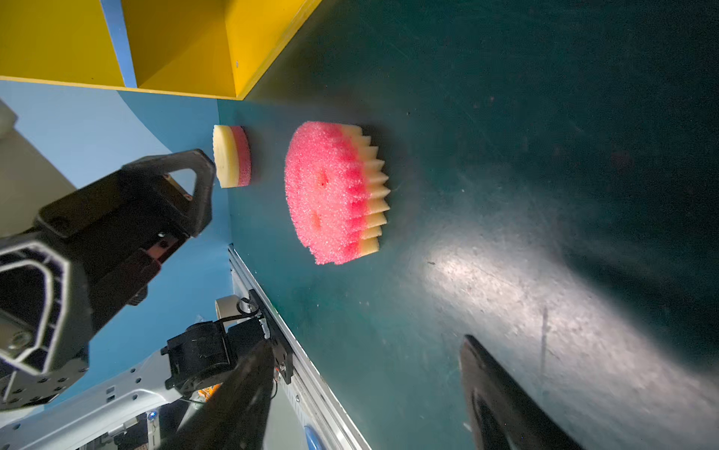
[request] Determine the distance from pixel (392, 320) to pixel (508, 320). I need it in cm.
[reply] Around 9.4 cm
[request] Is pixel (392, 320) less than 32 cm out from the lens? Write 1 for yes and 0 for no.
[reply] 1
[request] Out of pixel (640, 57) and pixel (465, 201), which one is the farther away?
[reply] Pixel (465, 201)
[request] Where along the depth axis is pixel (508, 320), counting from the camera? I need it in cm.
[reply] Around 13.1 cm
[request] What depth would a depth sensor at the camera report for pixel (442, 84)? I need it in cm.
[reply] Around 14.1 cm
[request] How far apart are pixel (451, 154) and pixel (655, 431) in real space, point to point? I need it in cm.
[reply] Around 13.2 cm
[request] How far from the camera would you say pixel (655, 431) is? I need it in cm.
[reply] Around 9.5 cm
